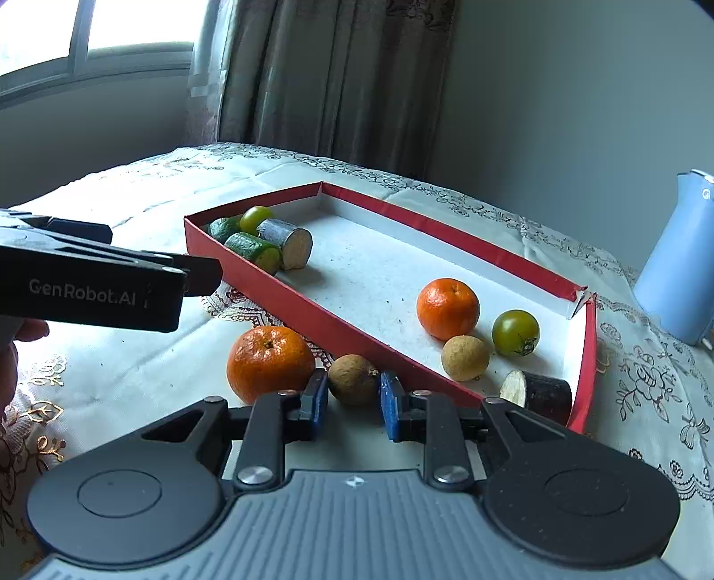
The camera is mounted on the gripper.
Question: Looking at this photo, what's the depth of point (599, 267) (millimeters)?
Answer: roughly 436mm

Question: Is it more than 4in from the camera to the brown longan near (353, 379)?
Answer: yes

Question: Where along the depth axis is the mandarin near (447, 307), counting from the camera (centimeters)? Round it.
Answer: roughly 21cm

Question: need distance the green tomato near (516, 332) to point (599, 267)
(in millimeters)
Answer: roughly 379mm

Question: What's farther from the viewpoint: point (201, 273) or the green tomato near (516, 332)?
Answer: the green tomato near (516, 332)

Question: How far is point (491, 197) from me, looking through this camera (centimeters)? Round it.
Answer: roughly 113cm

